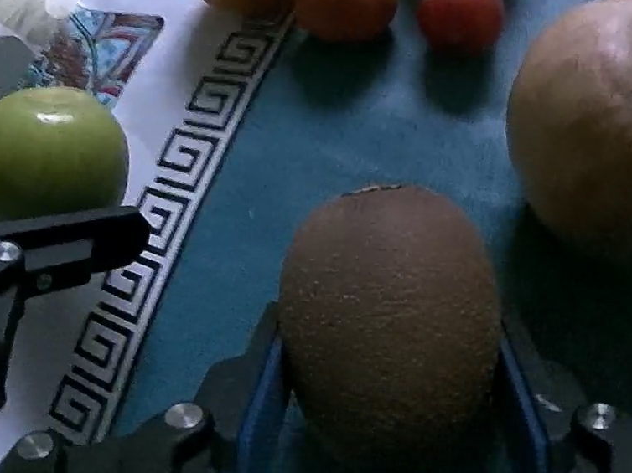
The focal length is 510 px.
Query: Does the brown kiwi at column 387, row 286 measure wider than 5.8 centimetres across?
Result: nope
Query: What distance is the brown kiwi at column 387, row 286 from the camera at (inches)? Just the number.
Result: 3.5
